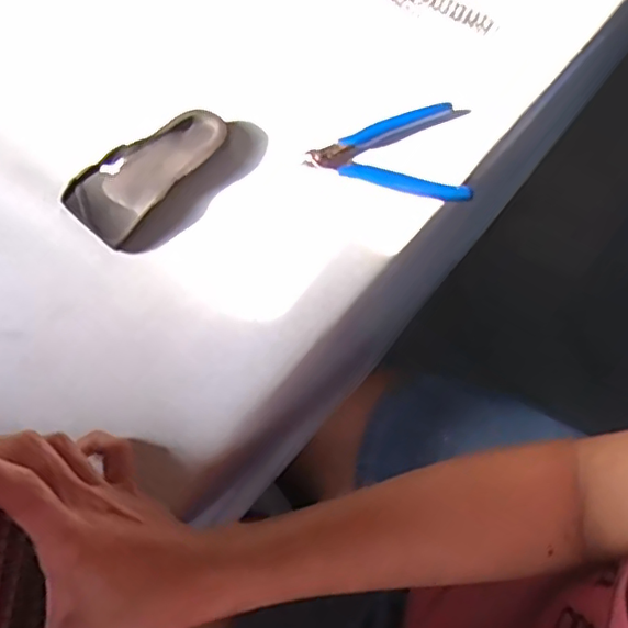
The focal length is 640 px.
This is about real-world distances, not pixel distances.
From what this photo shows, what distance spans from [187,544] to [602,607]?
0.202 meters

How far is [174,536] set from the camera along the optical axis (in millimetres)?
314

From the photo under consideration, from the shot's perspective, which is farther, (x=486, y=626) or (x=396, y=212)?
(x=396, y=212)

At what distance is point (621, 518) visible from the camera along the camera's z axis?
0.285 m

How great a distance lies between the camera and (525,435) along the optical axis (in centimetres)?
52.1

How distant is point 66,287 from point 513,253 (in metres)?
1.149

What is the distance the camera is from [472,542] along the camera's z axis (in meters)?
0.321

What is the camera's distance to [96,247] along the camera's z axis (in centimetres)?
41.7

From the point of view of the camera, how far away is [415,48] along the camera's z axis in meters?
0.553

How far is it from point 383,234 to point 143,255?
16.0 centimetres

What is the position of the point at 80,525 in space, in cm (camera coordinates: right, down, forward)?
(-10.4, 9.4, 28.1)

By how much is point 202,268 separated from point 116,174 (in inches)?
3.63

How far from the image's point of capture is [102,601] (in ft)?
0.939

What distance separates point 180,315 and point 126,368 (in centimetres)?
4.6

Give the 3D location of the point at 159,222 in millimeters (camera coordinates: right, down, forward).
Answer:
(-103, -61, 423)

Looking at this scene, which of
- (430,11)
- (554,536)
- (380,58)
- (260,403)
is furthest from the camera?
(380,58)

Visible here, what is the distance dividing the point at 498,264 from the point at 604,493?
1171mm

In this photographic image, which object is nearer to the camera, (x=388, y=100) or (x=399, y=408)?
(x=399, y=408)

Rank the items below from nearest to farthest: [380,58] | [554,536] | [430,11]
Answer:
[554,536] < [430,11] < [380,58]

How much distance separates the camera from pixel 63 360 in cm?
38.8

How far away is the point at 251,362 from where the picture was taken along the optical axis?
384 mm

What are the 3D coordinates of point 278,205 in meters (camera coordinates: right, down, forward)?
(-0.025, -0.074, 0.434)

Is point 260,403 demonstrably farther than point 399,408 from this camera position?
No
